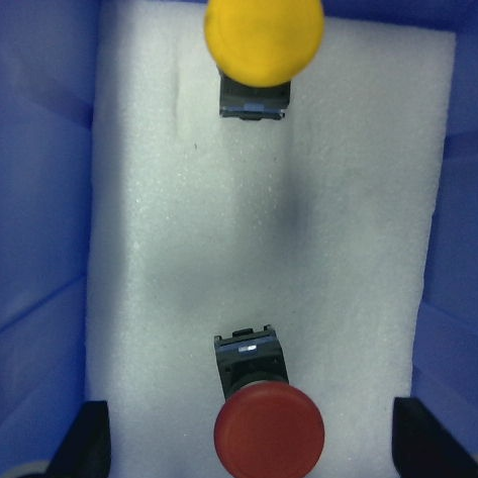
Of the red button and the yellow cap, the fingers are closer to the red button.
